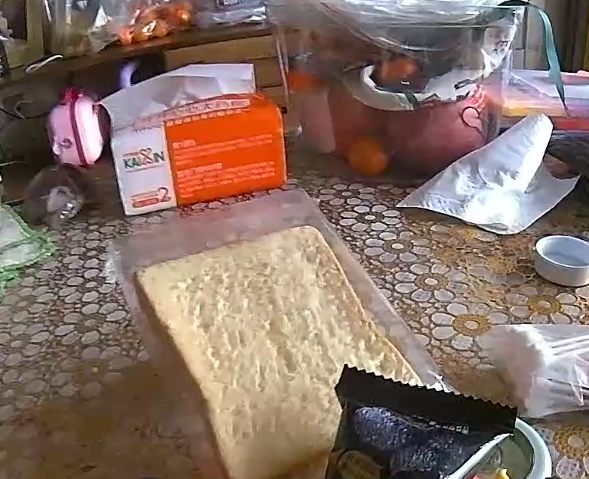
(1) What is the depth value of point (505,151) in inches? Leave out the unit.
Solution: 16.3
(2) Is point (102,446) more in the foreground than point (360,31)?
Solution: Yes.
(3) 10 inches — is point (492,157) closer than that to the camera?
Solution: No.
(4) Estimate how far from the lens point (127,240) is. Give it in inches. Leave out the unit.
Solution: 16.0
